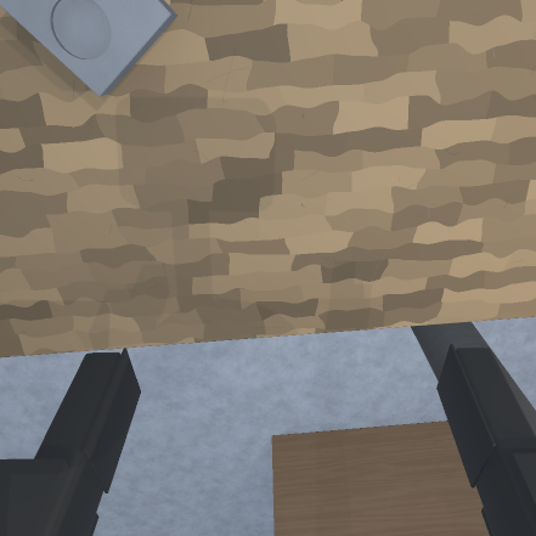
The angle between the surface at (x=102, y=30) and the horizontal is 1°.
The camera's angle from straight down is 30°.
